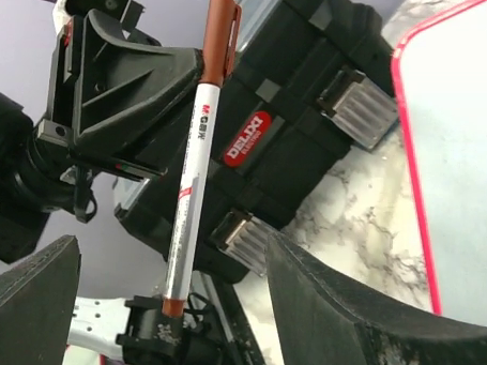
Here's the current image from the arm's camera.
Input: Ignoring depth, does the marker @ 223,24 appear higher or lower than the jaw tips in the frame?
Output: higher
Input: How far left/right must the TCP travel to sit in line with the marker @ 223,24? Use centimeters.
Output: 2.1 cm right
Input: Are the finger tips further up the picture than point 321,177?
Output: no
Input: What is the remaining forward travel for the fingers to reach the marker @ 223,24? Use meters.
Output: 0.089 m
